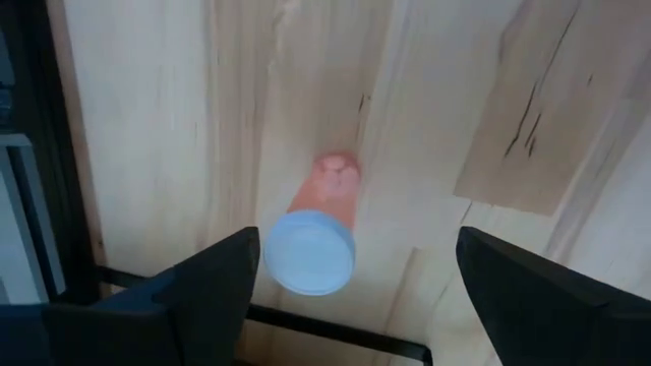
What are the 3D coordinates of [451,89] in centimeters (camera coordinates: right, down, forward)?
(4.8, -3.5, 12.2)

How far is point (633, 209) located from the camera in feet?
0.437

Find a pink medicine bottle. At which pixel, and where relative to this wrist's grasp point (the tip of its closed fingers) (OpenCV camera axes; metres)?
(310,249), offset (-0.014, 0.000, -0.015)

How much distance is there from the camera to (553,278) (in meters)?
0.068

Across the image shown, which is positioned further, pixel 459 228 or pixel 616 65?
pixel 459 228

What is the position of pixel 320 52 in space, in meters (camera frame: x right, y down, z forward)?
(-0.001, -0.050, 0.124)

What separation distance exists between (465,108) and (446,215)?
0.158ft

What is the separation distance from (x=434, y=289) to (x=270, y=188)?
9.8cm

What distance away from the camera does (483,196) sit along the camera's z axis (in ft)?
0.462

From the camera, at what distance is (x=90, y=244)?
18.4 cm

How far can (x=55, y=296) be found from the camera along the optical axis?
173 mm

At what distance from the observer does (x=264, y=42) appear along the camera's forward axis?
0.126m

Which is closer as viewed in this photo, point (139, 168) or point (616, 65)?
point (616, 65)

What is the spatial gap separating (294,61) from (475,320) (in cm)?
15.8

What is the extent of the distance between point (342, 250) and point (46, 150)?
145mm

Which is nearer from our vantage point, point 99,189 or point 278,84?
point 278,84

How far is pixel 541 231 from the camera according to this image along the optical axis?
5.67 inches

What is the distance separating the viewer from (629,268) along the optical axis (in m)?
0.145
